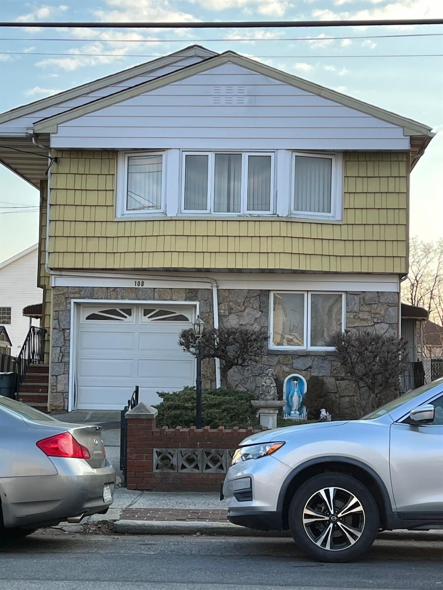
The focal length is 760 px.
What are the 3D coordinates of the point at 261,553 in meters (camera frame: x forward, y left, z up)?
(6.80, -0.36, -2.30)

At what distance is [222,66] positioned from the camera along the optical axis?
14.7 meters

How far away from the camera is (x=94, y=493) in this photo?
6684 millimetres

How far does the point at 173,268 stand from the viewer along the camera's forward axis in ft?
47.3

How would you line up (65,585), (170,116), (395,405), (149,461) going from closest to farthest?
(65,585)
(395,405)
(149,461)
(170,116)

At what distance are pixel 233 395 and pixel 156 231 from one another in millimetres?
4011

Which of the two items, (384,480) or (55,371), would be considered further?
(55,371)

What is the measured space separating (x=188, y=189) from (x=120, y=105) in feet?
6.80

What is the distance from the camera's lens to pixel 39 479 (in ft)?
20.7

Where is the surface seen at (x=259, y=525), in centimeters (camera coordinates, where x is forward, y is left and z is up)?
(629, -32, -190)

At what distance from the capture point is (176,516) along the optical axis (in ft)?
26.3

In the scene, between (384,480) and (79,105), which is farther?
(79,105)

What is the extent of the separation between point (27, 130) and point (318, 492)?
10.8m

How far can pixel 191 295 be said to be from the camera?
14.9 m

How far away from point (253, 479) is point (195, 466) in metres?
3.35

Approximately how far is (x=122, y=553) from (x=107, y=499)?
52 cm

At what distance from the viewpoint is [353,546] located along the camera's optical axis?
20.2 feet

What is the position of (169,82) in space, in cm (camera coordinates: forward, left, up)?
(1466, 100, 409)

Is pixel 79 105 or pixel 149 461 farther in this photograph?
pixel 79 105

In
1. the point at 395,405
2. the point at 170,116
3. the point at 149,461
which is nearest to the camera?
the point at 395,405

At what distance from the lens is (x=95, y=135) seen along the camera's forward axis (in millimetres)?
14602

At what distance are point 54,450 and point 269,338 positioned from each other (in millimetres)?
8510

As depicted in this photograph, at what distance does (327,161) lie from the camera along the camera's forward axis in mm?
14812
